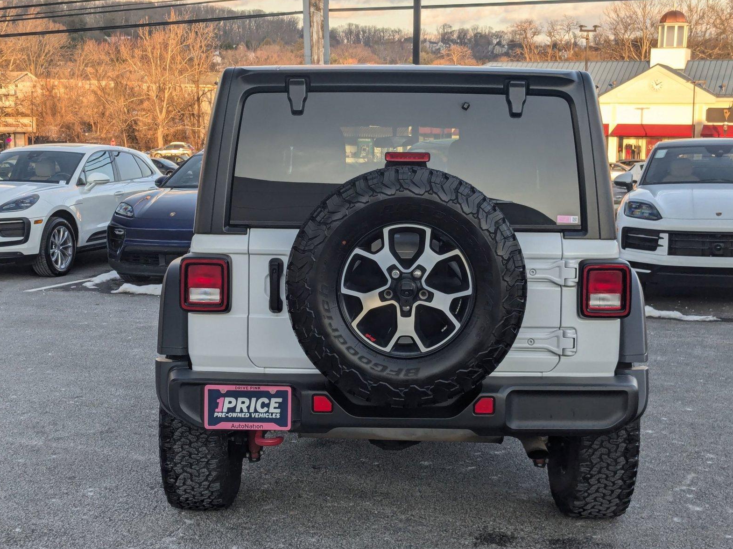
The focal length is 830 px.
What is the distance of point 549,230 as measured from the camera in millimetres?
3108

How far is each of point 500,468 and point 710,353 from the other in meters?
3.41

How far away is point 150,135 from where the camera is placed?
71.5m

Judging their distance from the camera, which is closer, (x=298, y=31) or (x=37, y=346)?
(x=37, y=346)

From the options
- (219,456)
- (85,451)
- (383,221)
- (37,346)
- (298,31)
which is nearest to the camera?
(383,221)

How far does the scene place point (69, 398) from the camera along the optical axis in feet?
17.7

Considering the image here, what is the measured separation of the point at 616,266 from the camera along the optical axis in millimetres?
3083

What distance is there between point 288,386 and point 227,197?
75 centimetres

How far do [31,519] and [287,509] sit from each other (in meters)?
1.07

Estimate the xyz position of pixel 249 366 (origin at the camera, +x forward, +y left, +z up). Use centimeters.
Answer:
(317, 45, -35)

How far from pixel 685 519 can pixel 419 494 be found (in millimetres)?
1144

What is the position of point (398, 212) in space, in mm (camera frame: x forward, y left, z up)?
(2789, -107, 206)

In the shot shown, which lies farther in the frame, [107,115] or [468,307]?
[107,115]

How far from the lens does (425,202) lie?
2756 mm

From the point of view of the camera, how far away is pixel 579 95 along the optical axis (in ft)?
10.3

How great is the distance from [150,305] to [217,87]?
588 centimetres

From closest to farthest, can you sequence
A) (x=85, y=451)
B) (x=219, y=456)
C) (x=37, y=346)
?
(x=219, y=456) < (x=85, y=451) < (x=37, y=346)

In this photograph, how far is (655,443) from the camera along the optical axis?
4.55 meters

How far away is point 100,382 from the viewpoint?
5754 mm

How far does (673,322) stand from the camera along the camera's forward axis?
26.9ft

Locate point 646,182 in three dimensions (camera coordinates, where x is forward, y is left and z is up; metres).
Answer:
(9.65, -3.25, 1.07)

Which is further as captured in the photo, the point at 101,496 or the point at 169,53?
the point at 169,53

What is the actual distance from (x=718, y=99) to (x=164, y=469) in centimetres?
6959
